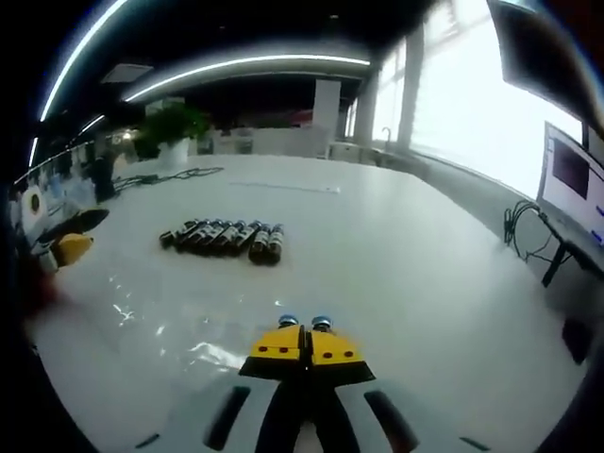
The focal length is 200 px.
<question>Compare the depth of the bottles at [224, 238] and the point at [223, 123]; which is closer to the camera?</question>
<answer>the bottles at [224, 238]</answer>
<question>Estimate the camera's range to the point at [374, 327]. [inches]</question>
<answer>6.0 inches</answer>
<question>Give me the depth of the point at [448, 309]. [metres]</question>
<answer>0.167 metres</answer>
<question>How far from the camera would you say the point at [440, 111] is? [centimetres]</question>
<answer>123.8 centimetres</answer>
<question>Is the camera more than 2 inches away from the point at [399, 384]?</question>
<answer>yes</answer>
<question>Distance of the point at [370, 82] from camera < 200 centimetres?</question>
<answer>no</answer>
